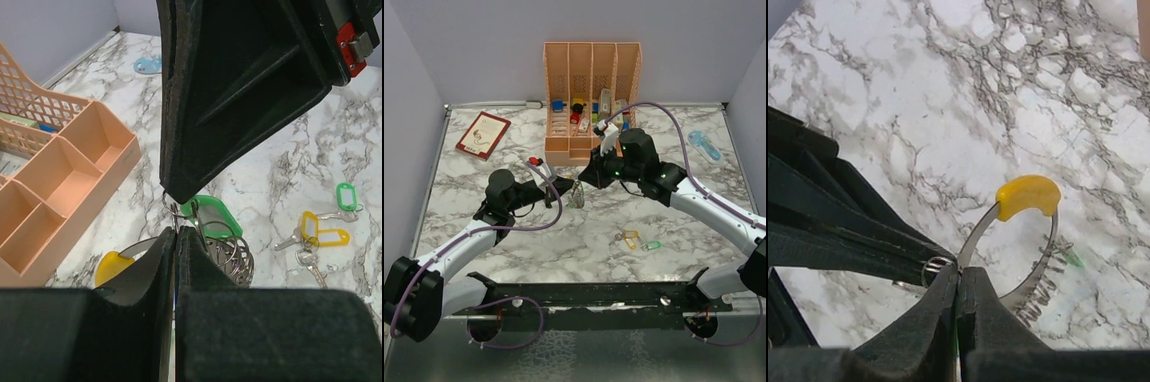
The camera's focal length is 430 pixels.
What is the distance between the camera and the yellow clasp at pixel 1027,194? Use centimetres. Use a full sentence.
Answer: The distance from the camera to the yellow clasp at pixel 1027,194 is 20.1 cm.
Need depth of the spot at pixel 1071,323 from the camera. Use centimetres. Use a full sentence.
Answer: The picture puts the spot at pixel 1071,323 at a depth of 34.0 cm.
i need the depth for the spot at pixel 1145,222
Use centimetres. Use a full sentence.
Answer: The camera sees the spot at pixel 1145,222 at a depth of 33.7 cm.
